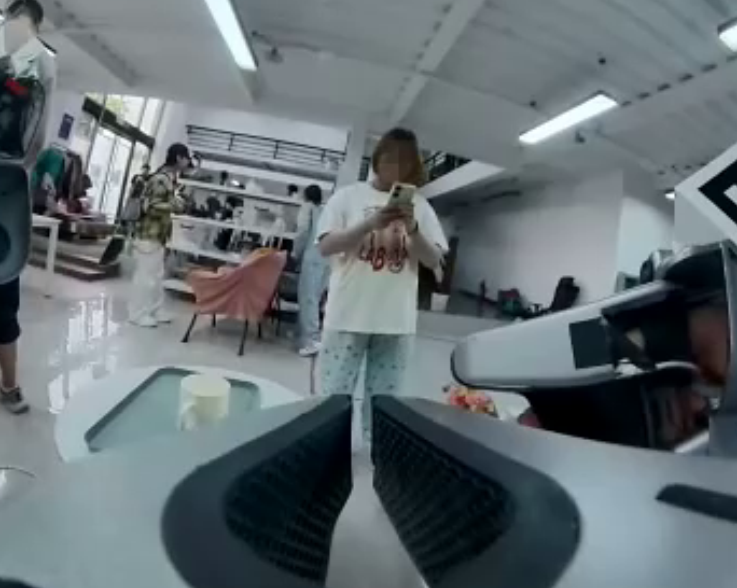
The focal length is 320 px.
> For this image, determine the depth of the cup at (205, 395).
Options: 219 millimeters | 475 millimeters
475 millimeters
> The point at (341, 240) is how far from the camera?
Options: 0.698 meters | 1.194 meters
1.194 meters
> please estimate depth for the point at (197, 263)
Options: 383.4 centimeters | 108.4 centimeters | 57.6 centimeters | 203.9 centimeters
383.4 centimeters
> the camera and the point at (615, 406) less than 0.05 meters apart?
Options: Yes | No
No
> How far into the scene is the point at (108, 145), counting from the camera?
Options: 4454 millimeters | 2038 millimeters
4454 millimeters
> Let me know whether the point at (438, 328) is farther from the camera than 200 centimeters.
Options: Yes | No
Yes
